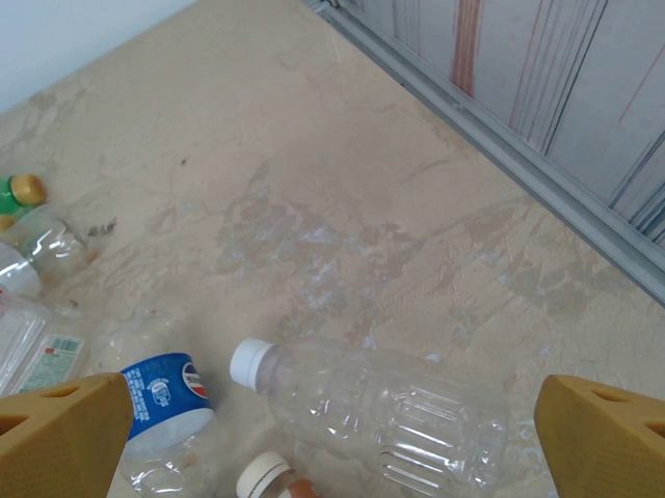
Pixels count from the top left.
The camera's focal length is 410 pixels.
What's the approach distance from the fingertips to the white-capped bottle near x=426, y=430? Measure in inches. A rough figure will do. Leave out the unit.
3
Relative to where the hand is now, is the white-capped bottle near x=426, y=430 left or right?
right
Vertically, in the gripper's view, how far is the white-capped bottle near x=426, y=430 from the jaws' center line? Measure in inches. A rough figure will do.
4 down
